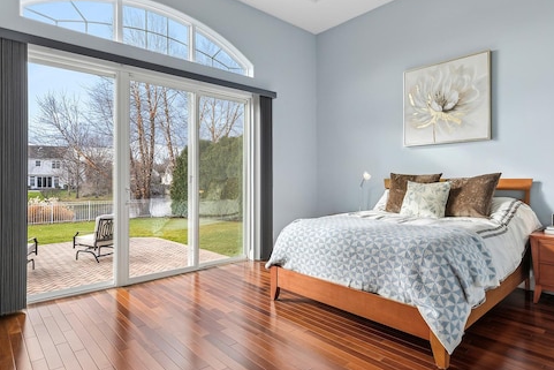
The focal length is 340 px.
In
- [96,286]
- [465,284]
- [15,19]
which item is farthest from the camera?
[96,286]

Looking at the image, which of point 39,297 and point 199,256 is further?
point 199,256

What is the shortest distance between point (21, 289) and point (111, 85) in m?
2.02

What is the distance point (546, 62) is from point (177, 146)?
3.85m

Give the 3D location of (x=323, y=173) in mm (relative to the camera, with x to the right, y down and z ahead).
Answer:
(722, -184, 5329)

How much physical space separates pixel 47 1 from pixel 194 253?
2.88 metres

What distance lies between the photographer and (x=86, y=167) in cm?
330

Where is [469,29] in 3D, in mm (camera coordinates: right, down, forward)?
(2131, -1725, 3749)

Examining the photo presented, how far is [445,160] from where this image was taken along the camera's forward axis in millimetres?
3947

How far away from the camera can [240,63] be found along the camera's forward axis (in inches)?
179

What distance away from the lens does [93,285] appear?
3.32 meters

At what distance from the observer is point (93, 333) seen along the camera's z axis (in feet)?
7.87

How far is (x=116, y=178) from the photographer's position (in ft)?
11.2

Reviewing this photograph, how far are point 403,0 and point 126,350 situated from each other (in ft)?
15.6

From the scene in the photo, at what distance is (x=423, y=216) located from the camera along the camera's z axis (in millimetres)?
3318

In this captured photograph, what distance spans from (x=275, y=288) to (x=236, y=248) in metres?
1.60

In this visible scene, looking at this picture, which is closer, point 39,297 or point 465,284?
point 465,284

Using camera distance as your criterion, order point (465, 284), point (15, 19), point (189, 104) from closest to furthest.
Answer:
point (465, 284), point (15, 19), point (189, 104)

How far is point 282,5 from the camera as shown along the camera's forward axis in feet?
14.6

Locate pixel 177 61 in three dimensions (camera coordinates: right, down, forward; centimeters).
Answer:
(-112, -139, 380)

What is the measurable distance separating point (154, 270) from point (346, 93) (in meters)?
3.51

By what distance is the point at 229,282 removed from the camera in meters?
3.58

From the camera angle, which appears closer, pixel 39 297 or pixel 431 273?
pixel 431 273
